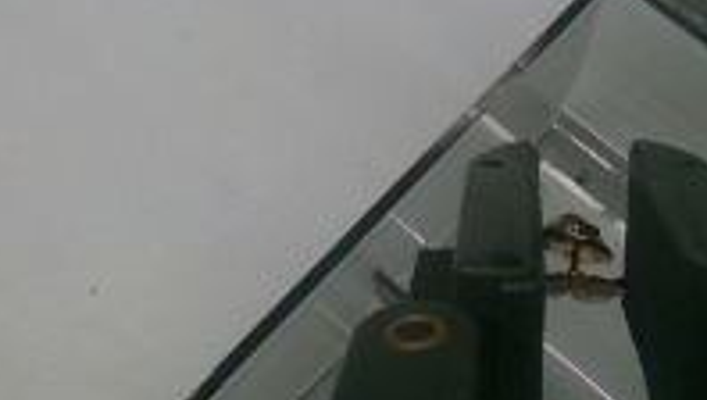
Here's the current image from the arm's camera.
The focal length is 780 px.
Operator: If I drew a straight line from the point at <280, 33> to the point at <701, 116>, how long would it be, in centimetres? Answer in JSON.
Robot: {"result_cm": 9.3}
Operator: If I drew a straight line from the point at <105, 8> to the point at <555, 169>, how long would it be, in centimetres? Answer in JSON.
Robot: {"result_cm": 10.6}
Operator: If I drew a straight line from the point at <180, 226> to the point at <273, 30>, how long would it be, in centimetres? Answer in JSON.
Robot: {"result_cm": 4.8}
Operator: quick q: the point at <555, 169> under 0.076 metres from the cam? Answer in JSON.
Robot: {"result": false}
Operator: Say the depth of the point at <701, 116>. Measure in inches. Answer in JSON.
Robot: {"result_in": 5.3}
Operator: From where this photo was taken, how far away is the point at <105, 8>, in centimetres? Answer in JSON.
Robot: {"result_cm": 18.4}
